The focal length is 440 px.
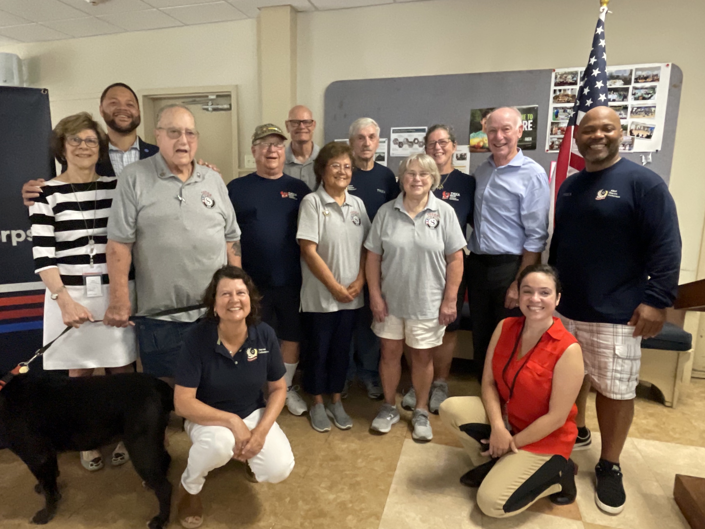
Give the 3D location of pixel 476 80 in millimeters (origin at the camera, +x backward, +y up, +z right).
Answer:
(-3373, 1396, 937)

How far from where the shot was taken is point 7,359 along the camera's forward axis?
2.17 metres

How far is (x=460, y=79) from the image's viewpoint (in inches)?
134

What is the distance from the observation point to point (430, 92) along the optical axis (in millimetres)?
3480

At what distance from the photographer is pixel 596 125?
5.95 feet

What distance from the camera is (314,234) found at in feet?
7.08

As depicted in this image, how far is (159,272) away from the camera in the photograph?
184 cm

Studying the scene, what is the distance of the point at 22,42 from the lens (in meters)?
4.41

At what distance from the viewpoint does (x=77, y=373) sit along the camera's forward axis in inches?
78.9

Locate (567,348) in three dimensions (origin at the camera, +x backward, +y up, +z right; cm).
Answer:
(-172, -32, 83)

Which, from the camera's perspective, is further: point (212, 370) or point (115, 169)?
point (115, 169)

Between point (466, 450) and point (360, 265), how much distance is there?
1.01m

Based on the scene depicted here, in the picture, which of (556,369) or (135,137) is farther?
(135,137)

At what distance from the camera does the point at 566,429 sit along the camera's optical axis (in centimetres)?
178

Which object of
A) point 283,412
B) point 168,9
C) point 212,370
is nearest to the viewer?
point 212,370

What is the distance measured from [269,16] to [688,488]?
4.00 metres

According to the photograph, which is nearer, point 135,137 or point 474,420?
point 474,420

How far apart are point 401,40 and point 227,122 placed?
5.65 ft

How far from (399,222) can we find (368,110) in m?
1.79

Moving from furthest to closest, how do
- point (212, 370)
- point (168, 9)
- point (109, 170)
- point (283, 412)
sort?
point (168, 9), point (283, 412), point (109, 170), point (212, 370)

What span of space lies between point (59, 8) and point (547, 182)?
159 inches

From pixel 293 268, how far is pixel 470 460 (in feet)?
4.24

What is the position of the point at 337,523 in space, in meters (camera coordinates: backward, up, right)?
(-1.70, -1.00, -0.06)
